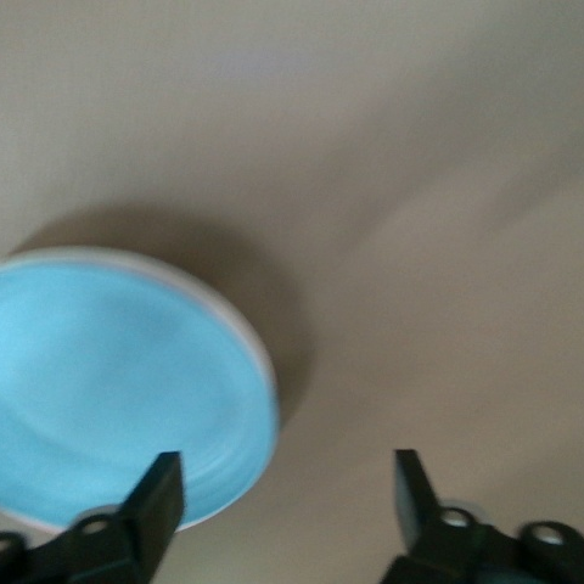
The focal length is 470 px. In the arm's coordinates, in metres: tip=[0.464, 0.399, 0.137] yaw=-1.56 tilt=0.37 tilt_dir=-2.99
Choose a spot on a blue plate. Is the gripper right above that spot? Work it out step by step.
Blue plate: pixel (82, 364)
Where the gripper would land: (288, 289)
Error right in the picture ≈ -0.120 m
Error up in the picture ≈ -0.030 m
Picture right, in the arm's axes = (cos(yaw), sin(yaw)) = (cos(-1.56), sin(-1.56)) = (0.011, -1.000)
Picture up, in the arm's axes = (-sin(yaw), cos(yaw)) = (1.000, 0.011)
Move = error right × picture right + error up × picture up = -0.120 × (0.011, -1.000) + (-0.030) × (1.000, 0.011) = (-0.031, 0.120) m
Target = tip + move = (0.464, 0.399) + (-0.031, 0.120) = (0.433, 0.519) m
Length of the move = √((-0.031)² + 0.120²) = 0.124 m
Lined up (within 0.02 m)? 0.124 ≥ 0.02, so no
